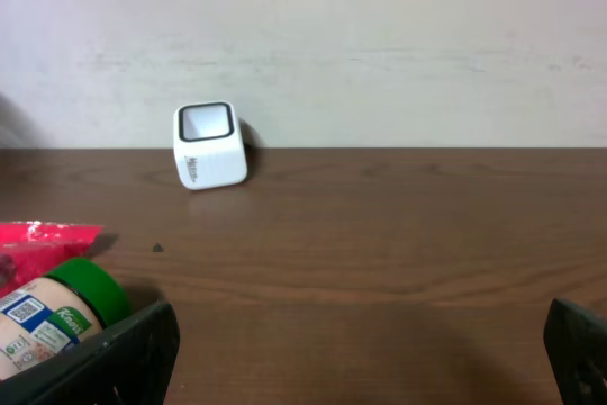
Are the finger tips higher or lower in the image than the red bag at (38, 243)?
lower
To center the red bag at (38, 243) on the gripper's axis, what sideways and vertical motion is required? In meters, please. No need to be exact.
left: 0.30 m, down: 0.11 m
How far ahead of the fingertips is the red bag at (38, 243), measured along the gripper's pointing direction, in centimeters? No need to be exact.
22 cm
